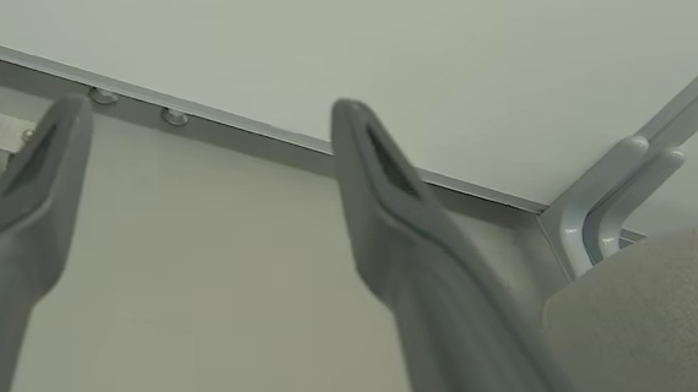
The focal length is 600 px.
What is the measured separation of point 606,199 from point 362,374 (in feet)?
1.530

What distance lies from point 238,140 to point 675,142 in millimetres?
571

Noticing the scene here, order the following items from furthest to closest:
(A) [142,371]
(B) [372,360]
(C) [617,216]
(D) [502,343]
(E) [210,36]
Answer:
(C) [617,216]
(B) [372,360]
(E) [210,36]
(A) [142,371]
(D) [502,343]

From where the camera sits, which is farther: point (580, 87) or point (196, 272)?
point (580, 87)

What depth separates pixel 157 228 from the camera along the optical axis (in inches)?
26.39

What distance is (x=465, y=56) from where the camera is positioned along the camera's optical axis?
0.728 metres

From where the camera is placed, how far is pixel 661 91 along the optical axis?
2.698 feet

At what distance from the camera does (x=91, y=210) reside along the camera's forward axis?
632mm

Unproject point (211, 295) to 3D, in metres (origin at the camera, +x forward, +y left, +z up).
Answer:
(0.657, 0.146, -0.108)

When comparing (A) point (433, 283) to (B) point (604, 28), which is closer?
(A) point (433, 283)

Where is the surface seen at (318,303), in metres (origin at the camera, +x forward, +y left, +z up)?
(0.730, 0.037, -0.121)

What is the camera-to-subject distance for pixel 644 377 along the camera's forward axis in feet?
2.014

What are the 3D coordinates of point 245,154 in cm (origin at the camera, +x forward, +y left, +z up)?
(82.1, 13.7, 5.4)

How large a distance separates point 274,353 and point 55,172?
1.973 ft

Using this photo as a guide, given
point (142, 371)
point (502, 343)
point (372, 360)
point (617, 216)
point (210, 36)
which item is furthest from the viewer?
point (617, 216)

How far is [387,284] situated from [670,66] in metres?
0.814

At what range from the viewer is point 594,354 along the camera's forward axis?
2.161ft

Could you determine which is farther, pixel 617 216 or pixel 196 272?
pixel 617 216

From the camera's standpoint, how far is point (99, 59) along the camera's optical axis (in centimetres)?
63.5

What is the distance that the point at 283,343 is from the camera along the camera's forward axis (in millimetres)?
672

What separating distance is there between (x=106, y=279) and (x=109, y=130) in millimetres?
211

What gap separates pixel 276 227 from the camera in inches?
30.18

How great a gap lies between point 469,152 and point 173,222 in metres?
0.402
